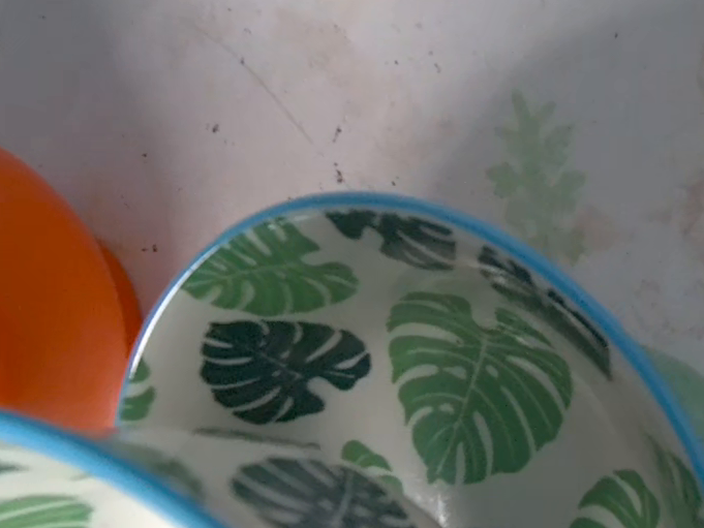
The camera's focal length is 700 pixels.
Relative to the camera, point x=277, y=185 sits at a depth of 19.4 centimeters.
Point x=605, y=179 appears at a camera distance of 14.1 centimeters.
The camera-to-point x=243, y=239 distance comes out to 12.8 centimeters.
